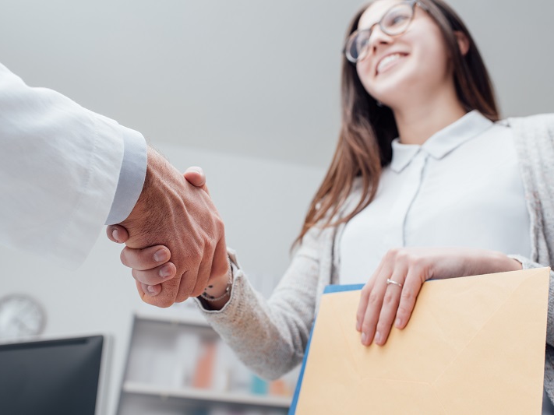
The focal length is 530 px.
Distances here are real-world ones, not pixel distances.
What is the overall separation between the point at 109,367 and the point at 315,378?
476 mm

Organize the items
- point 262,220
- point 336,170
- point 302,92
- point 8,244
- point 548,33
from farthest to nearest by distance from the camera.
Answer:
1. point 262,220
2. point 302,92
3. point 548,33
4. point 336,170
5. point 8,244

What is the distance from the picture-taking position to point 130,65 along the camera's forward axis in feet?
8.94

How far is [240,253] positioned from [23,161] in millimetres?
2804

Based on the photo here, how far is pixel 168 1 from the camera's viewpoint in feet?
7.69

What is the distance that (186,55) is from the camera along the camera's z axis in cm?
264

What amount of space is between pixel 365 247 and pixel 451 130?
0.30m

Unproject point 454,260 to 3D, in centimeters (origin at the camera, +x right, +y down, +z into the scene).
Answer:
(22, 7, 65)

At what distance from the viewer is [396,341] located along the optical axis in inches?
24.0

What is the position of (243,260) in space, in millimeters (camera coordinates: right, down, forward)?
(-205, 324, 3229)

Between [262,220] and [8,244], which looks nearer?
[8,244]

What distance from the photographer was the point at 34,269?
10.3 feet

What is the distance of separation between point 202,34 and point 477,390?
2303 mm

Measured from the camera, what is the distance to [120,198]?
0.54m

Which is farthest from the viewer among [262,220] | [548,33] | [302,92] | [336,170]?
[262,220]

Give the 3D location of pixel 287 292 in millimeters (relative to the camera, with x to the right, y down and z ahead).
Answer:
(21, 163, 1013)

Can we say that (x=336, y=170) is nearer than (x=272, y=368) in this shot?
No

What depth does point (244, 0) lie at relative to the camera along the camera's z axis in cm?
231

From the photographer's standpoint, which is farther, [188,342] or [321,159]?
[321,159]

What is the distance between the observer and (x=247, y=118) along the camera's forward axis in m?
3.09

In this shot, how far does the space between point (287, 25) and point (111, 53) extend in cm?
91

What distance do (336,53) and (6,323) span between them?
2329 mm

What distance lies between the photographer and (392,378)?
1.91 feet
